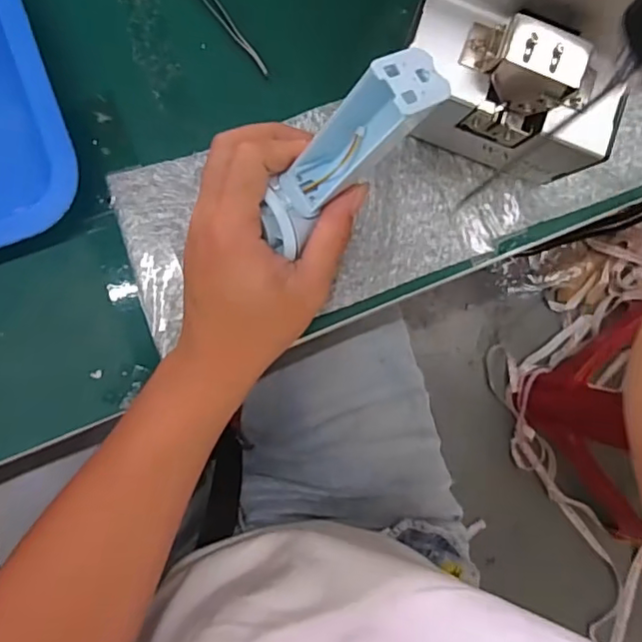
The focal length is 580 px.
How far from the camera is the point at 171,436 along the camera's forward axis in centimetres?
31.3

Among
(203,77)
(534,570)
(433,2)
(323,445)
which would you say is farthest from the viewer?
(534,570)

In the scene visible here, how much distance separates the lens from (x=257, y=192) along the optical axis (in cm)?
28.0

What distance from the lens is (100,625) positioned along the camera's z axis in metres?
0.32

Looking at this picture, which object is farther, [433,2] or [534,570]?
[534,570]

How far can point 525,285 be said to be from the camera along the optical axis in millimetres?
1137

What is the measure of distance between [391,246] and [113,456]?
0.652 feet

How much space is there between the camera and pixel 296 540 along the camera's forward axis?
40.0 cm

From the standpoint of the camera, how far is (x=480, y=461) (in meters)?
1.15

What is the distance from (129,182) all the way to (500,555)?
3.421ft

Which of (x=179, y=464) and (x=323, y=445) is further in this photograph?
(x=323, y=445)

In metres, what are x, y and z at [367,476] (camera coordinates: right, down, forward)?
(0.039, 0.123, 0.503)

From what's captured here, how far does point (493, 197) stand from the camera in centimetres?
37.1

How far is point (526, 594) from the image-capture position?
112.5 centimetres

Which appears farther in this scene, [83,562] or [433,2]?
[83,562]

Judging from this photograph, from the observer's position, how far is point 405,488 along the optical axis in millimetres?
520

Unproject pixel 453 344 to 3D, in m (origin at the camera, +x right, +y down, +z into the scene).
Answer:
(0.260, 0.037, 1.142)

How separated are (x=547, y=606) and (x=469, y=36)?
3.621ft

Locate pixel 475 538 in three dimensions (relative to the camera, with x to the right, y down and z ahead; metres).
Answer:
(0.288, 0.390, 1.142)

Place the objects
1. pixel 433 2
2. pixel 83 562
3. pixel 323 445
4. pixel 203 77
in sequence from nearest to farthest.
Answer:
pixel 433 2 → pixel 83 562 → pixel 203 77 → pixel 323 445

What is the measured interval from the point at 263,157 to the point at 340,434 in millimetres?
303

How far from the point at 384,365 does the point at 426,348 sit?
2.078ft

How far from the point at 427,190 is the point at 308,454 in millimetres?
259
